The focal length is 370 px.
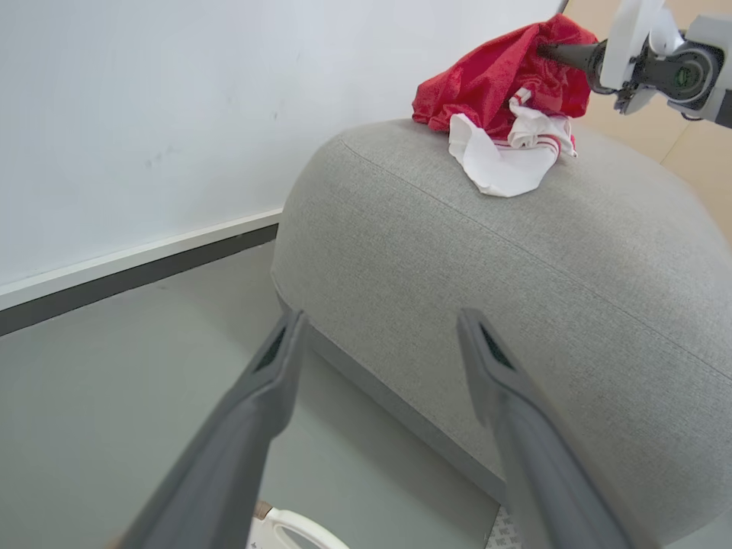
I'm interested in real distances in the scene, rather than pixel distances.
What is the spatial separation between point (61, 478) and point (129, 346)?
180 millimetres

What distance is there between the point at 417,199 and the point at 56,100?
0.385m

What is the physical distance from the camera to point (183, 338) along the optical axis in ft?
1.772

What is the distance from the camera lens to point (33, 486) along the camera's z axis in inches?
13.58

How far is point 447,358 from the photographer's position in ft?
1.223

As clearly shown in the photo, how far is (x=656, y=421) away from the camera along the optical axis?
288mm

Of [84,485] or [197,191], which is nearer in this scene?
[84,485]

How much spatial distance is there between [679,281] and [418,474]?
371 mm

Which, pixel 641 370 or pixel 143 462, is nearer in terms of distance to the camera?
pixel 641 370

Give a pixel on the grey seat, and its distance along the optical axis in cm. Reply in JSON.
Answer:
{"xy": [571, 290], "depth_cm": 31.9}

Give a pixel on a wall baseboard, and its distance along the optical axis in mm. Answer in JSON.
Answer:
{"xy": [76, 283], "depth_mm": 494}

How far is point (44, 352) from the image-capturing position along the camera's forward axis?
456mm

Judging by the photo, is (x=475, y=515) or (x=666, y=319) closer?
(x=666, y=319)

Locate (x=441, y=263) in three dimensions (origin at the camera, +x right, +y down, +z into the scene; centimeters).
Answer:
(7.3, -1.1, 35.9)

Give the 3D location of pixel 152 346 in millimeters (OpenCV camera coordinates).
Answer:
(-296, 100, 514)

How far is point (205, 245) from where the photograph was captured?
25.81 inches

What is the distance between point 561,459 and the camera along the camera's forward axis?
5.9 cm

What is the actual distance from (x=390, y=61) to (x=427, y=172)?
0.517 metres

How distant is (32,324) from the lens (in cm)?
48.1
